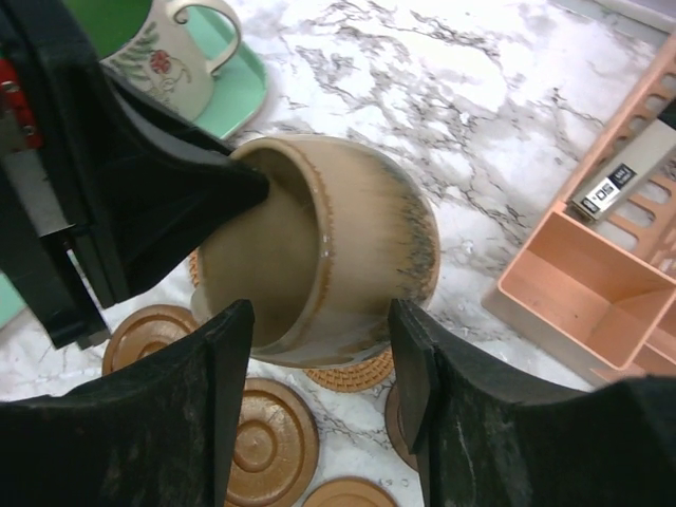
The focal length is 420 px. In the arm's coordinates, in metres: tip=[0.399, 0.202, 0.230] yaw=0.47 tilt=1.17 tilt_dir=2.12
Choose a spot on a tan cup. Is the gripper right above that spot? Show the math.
Tan cup: at (341, 240)
Spot straight below the gripper: (321, 306)
Error right in the picture ≈ 0.011 m
Error up in the picture ≈ 0.019 m
Picture right, in the arm's axes = (cos(yaw), sin(yaw)) = (cos(0.47), sin(0.47)) = (0.892, 0.453)
Picture up, in the arm's axes = (-sin(yaw), cos(yaw)) = (-0.453, 0.892)
Move = error right × picture right + error up × picture up = 0.011 × (0.892, 0.453) + 0.019 × (-0.453, 0.892) = (0.001, 0.022) m
New position = tip + move = (0.399, 0.202) + (0.001, 0.022) = (0.400, 0.224) m
Length of the move = √(0.001² + 0.022²) = 0.022 m
Lined up (within 0.02 m)? 0.022 ≥ 0.02, so no
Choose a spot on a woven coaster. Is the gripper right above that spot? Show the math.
Woven coaster: at (351, 379)
Spot straight below the gripper: (321, 306)
Error right in the picture ≈ -0.023 m, after correcting for the viewing angle (in raw pixels, the point is right of the landing spot)
Error up in the picture ≈ -0.027 m
Picture right, in the arm's axes = (cos(yaw), sin(yaw)) = (cos(0.47), sin(0.47)) = (0.892, 0.453)
Picture up, in the arm's axes = (-sin(yaw), cos(yaw)) = (-0.453, 0.892)
Move = error right × picture right + error up × picture up = -0.023 × (0.892, 0.453) + (-0.027) × (-0.453, 0.892) = (-0.008, -0.035) m
New position = tip + move = (0.399, 0.202) + (-0.008, -0.035) = (0.391, 0.167) m
Length of the move = √((-0.008)² + (-0.035)²) = 0.036 m
Lined up (within 0.02 m)? 0.036 ≥ 0.02, so no
